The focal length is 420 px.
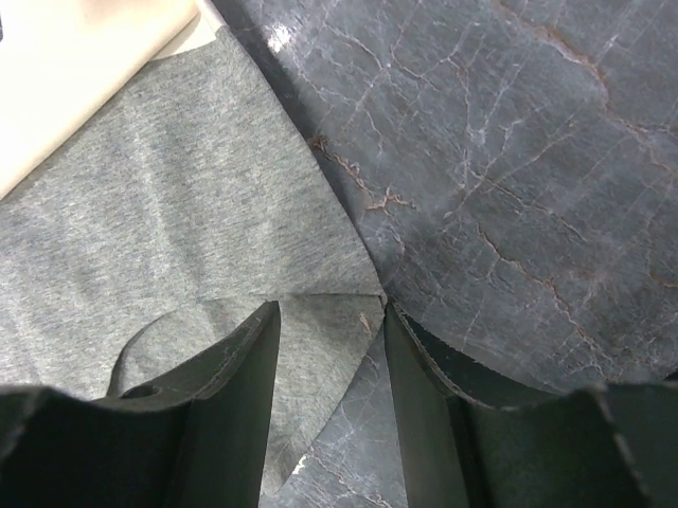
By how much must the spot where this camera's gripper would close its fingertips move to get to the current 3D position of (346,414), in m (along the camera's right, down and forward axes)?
(0.006, 0.046, 0.023)

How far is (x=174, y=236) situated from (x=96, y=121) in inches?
1.95

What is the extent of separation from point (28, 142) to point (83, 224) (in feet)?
0.114

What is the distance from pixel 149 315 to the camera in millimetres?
173

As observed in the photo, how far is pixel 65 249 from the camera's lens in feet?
0.561

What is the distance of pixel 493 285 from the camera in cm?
14.3

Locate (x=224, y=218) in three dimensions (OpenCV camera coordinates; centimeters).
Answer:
(-4.2, -1.3, 15.3)

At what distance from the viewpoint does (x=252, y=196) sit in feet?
0.486

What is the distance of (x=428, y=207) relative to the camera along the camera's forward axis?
0.138 m

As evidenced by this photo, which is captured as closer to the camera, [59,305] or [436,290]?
[436,290]

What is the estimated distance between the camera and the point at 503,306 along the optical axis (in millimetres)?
145

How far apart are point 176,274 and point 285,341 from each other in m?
0.051

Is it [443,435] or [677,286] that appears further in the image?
[677,286]

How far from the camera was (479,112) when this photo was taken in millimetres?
126

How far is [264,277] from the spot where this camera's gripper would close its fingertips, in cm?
3.0

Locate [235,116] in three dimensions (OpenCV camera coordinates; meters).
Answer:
(-0.034, -0.046, 0.138)

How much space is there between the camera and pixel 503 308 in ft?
0.476

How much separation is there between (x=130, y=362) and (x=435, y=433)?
0.512ft

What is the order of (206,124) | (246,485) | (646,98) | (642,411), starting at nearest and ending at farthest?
(642,411), (246,485), (646,98), (206,124)

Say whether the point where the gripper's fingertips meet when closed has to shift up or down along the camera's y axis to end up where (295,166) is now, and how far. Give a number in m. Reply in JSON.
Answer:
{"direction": "up", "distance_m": 0.051}

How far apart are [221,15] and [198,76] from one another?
0.020 metres

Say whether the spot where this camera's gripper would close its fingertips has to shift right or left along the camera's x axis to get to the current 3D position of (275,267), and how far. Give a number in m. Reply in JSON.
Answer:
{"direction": "left", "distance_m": 0.021}

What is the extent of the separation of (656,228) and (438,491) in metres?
0.109

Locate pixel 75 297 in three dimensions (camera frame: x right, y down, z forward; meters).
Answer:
(-0.113, 0.019, 0.178)

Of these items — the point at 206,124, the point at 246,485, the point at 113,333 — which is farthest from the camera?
the point at 113,333

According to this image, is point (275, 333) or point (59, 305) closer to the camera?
point (275, 333)

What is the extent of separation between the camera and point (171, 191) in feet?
0.501
